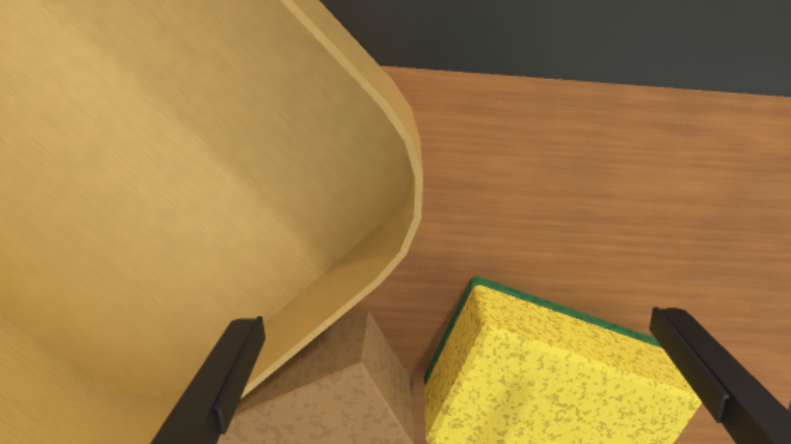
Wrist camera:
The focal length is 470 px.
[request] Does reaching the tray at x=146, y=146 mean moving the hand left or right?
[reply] Hmm, left.
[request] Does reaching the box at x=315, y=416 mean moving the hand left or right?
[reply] Hmm, left.
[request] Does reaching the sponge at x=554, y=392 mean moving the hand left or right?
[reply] Hmm, right.
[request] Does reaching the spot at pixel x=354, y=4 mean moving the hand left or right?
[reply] Hmm, left.
